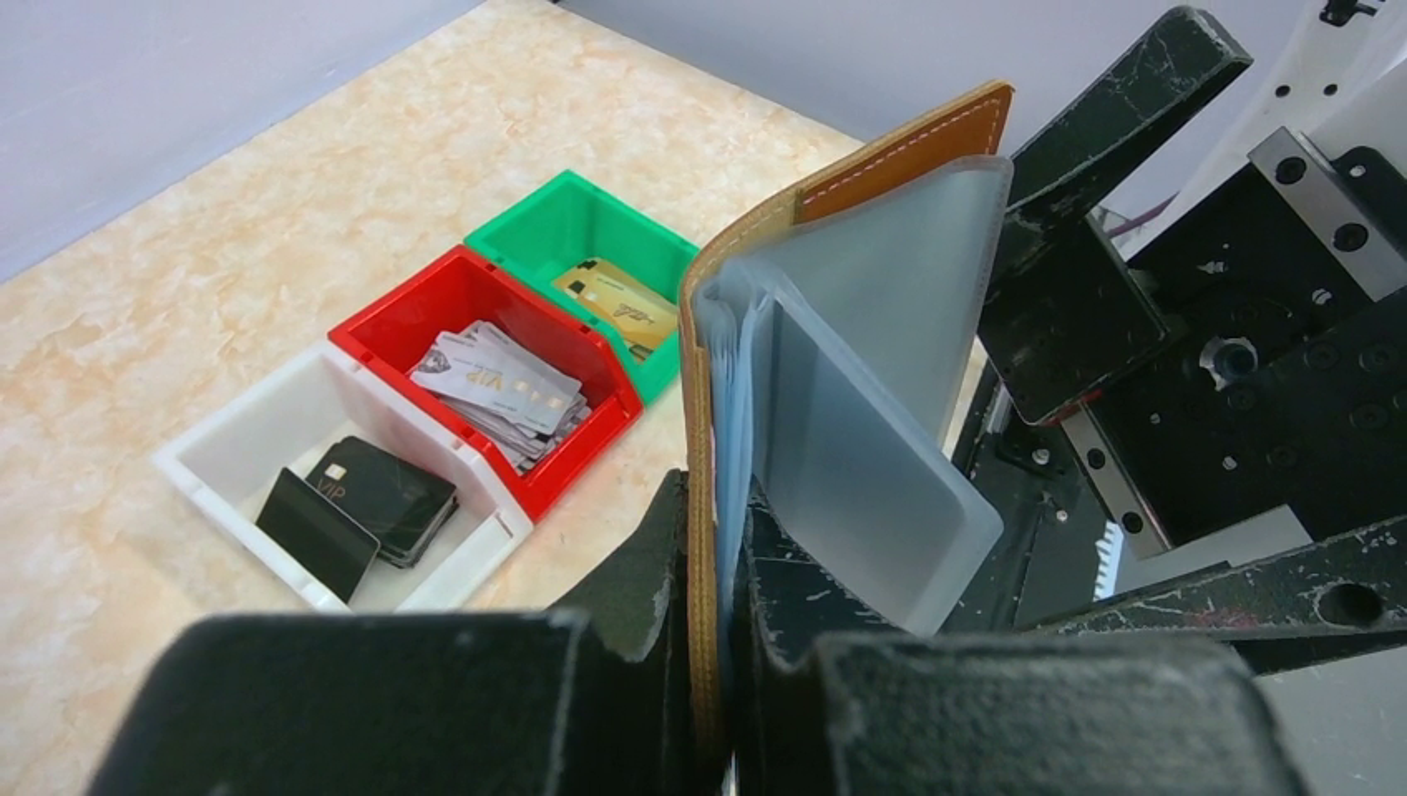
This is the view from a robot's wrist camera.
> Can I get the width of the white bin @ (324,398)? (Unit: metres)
about 0.119 metres
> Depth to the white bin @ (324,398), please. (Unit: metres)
about 0.480 metres
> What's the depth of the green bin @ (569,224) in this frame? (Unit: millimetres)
about 614 millimetres
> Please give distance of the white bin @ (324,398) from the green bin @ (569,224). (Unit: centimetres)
about 24.4 centimetres
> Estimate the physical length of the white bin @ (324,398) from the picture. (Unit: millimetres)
about 185 millimetres
